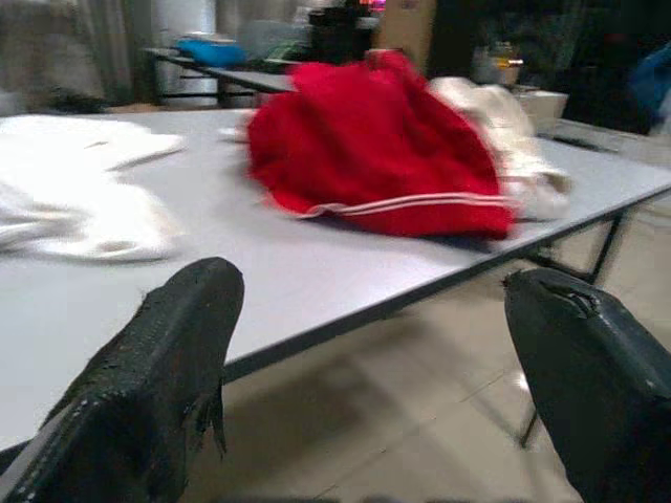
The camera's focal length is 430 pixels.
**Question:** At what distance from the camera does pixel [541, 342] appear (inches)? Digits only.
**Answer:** 3.3

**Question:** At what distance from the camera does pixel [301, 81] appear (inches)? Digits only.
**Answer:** 18.2

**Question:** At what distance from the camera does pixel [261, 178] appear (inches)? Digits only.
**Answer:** 20.8

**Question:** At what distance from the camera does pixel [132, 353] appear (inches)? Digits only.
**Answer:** 2.4

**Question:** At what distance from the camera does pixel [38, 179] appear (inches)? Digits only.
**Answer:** 14.0

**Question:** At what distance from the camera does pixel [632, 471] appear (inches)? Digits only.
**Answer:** 2.5

